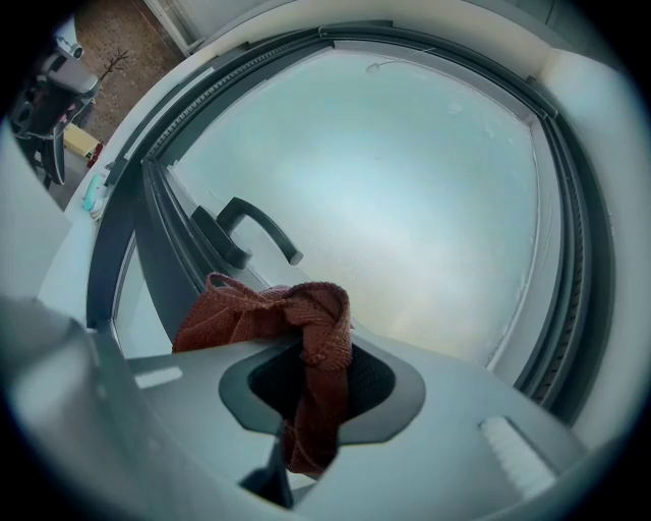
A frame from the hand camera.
Prompt: Work out how far the surface at (x=388, y=299) is from the camera's viewpoint. Give it in inches. Digits only.
Response: 6.0

Prompt: Hey, which is nearer the camera, the surface at (x=415, y=240) or the surface at (x=290, y=194)?
Response: surface at (x=415, y=240)

Prompt: How far into the scene is the surface at (x=389, y=233), counting from the camera in inches? Digits only.
Response: 6.4

Prompt: How far into the scene is the surface at (x=302, y=209), counting from the camera in inches? Digits only.
Response: 7.3

Prompt: Length of the straight line joining the surface at (x=389, y=233) and the surface at (x=360, y=262) in inches? Digits only.
Response: 1.8

